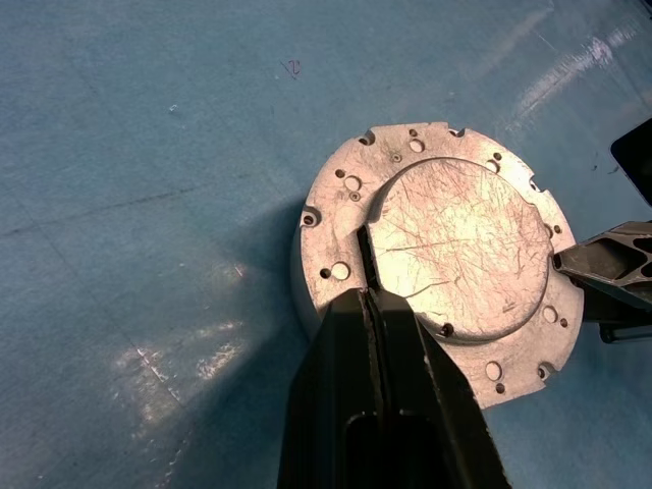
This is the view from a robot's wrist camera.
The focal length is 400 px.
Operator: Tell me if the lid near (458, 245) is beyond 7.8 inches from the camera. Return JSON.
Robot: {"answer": false}
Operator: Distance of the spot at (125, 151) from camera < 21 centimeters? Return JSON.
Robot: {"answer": true}
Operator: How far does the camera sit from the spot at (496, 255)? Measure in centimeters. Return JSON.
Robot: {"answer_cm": 11.7}
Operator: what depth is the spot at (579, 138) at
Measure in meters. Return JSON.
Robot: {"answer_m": 0.304}
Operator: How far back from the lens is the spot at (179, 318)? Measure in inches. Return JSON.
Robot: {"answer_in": 4.6}
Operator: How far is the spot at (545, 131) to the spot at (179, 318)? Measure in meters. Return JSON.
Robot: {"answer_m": 0.276}
